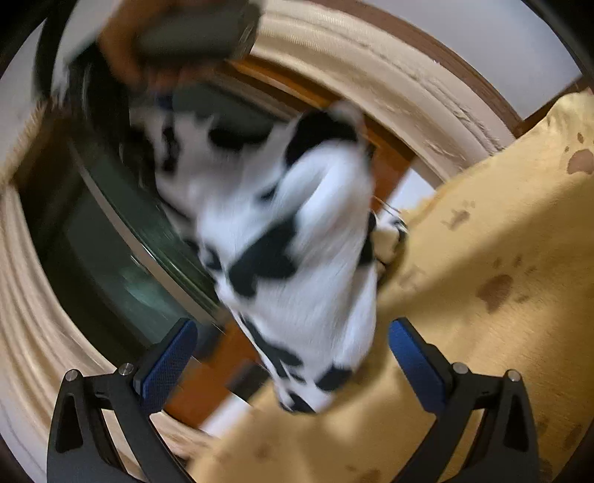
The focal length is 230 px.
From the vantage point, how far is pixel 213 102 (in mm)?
776

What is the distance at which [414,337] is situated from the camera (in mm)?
83

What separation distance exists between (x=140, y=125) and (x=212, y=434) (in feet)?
2.325

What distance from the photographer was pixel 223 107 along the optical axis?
0.775 m

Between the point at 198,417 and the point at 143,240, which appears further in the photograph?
the point at 143,240

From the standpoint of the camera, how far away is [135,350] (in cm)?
61.3

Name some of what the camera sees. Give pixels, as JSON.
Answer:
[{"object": "yellow paw-print bed sheet", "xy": [483, 297]}]

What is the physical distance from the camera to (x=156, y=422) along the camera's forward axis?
0.413 m

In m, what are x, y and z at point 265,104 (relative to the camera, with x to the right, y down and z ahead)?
(-0.105, -0.567, 0.750)

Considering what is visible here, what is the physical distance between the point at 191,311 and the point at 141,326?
0.769ft

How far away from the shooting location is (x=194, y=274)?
662mm

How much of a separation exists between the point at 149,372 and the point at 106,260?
0.880 meters

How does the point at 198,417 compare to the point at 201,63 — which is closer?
the point at 201,63

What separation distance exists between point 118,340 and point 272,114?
103.2 cm

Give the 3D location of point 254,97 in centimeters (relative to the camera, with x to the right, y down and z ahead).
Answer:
(-15.2, -60.9, 75.1)

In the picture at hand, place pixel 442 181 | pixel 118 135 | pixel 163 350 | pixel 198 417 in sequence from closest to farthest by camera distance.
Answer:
1. pixel 163 350
2. pixel 118 135
3. pixel 198 417
4. pixel 442 181

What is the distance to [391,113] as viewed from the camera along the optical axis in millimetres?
568

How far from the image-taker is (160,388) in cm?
6.4
